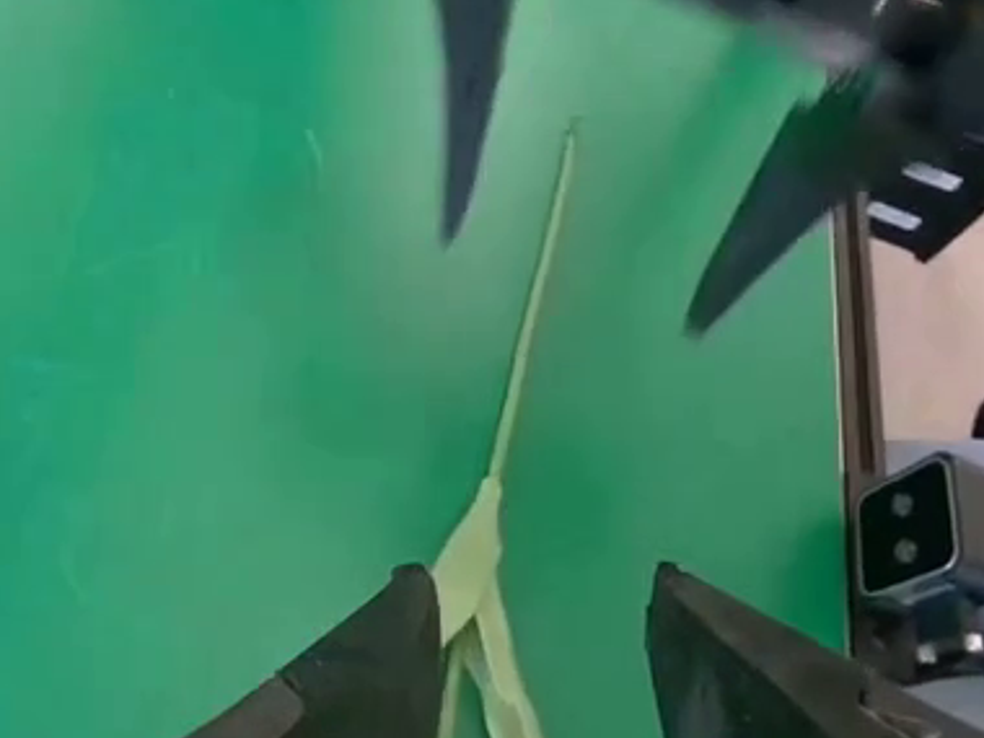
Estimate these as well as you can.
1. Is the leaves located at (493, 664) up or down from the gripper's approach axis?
Down
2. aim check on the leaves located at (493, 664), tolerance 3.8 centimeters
No
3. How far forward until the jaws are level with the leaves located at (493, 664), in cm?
12.8 centimeters
